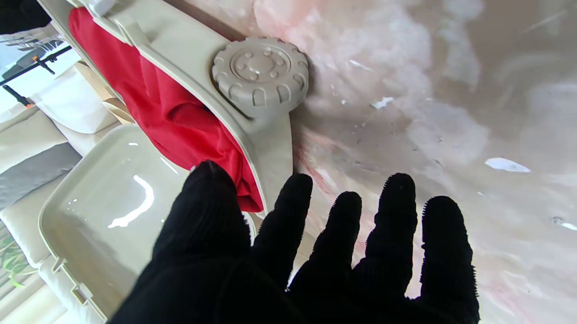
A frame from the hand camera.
Q: Of the two upright gridlines in a rule-of-thirds overlay, which one, right or left, is more distant from the marble near [439, 104]?
A: left
Q: In Hebrew reading order, which of the marble near [439, 104] or the ridged round wheel near [261, 65] would be read first?
A: the marble
